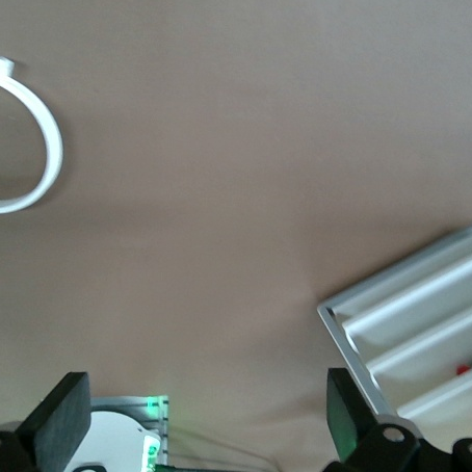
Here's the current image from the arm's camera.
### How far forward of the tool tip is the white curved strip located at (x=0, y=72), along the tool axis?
276 mm

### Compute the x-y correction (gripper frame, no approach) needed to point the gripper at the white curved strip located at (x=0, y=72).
left: 239 mm / up: 202 mm

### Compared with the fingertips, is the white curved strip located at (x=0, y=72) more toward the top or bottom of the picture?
top

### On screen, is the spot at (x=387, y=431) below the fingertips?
yes

